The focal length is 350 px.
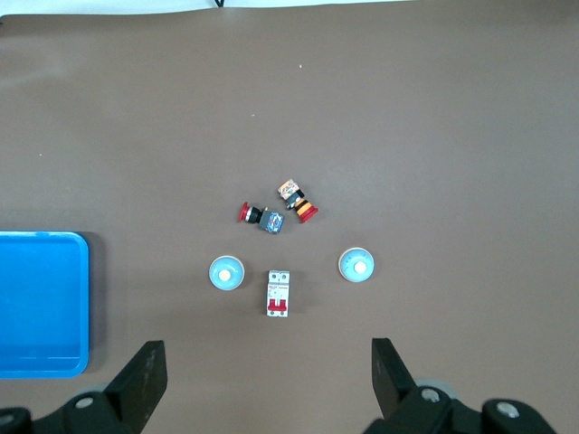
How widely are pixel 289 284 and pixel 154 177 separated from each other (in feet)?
1.051

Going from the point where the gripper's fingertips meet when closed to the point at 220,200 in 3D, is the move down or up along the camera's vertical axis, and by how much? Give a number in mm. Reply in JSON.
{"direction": "up", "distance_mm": 93}

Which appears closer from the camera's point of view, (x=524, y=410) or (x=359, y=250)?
(x=524, y=410)

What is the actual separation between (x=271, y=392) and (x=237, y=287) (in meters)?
0.210

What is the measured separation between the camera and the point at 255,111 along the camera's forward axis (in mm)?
651

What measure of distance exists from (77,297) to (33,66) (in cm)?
44.0

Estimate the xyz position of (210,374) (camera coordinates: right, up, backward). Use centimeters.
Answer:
(-15.2, -29.3, -65.3)

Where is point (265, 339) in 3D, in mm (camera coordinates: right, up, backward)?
(-49, -227, -654)

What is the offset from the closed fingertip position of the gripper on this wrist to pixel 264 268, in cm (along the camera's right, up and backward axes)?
(-3.9, -3.3, -49.0)

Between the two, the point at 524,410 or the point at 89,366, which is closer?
the point at 524,410

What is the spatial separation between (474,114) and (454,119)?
0.039 m

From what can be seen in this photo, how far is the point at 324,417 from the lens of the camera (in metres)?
0.655

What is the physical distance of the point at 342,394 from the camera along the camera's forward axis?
65.5 cm

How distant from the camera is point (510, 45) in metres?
0.652

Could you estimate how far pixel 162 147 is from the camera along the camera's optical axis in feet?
2.133

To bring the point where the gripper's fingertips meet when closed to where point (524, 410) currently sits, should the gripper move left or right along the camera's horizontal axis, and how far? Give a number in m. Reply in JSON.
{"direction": "right", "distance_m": 0.074}

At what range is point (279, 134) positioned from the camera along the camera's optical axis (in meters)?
0.651

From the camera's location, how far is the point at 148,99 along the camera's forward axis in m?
0.650

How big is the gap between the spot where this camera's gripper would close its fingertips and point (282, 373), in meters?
0.543

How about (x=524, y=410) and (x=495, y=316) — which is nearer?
(x=524, y=410)

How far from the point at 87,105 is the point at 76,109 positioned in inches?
0.87

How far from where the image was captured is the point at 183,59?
64.9cm

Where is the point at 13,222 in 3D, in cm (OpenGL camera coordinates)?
(-52.0, -0.8, -64.7)

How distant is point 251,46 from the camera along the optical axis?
650mm

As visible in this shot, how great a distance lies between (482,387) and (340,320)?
0.981 feet
